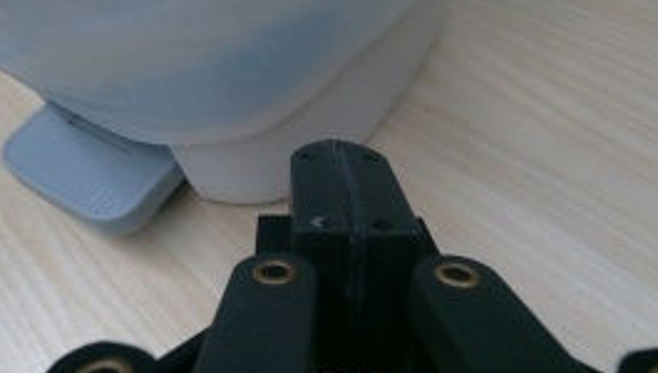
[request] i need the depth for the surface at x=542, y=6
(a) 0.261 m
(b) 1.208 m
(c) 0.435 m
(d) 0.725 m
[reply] a
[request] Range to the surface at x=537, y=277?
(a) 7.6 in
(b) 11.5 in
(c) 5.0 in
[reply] a
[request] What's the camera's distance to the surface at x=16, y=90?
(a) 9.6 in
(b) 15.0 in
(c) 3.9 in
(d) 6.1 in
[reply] a
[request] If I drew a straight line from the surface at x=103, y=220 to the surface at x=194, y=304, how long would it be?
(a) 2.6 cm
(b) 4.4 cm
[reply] b
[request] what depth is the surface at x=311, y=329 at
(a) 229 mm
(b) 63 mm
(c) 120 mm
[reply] b
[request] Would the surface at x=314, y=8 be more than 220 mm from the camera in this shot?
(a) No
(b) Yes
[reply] a
